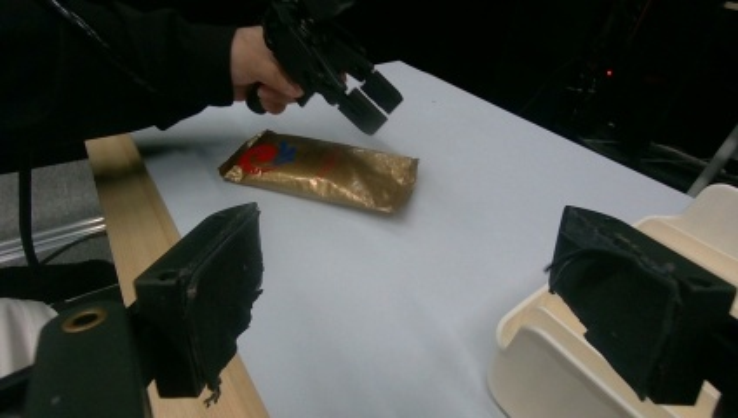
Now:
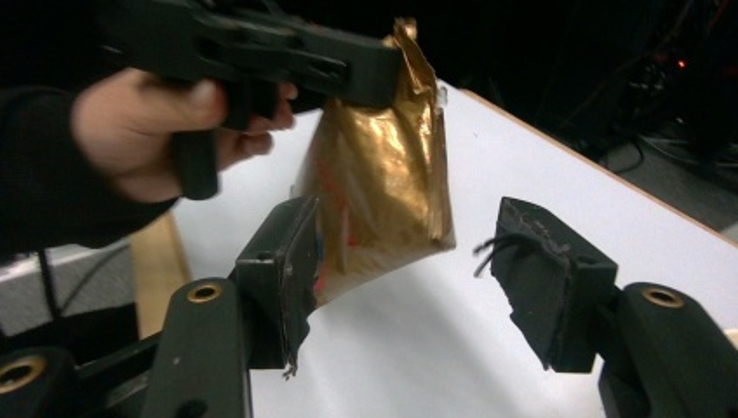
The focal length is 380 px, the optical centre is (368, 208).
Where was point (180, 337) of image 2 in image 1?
on the gripper
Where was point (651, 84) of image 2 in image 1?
[585, 88]
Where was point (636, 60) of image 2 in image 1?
[571, 63]
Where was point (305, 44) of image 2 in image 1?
moved
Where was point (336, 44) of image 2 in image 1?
moved
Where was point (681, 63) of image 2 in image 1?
[609, 72]
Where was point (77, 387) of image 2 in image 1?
on the gripper
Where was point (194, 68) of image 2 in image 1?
out of view
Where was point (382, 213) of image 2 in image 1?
moved
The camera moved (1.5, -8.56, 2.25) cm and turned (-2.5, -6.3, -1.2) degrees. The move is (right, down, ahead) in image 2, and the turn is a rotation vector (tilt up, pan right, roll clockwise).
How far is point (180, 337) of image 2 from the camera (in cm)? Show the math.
In image 1: it moves with the camera, so can't triangulate
Depth: about 5.6 cm
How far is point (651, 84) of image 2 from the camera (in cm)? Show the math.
In image 1: (585, 88)
Lens distortion: small
Corrected for the turn = (585, 88) rotated by (2.5, 6.3, 1.2) degrees = (651, 65)
Shift in y = 65 - 84 = -19 px
Pixels from centre = 65 - 208 = -143 px
Depth = (focal length * move down - pixels from centre * move ahead) / shift = (380 * (-8.56) - (-143) * 2.25) / (-19) = (-3252.8 - (-321.75)) / (-19) = -2931.05 / (-19) = 154.3 cm
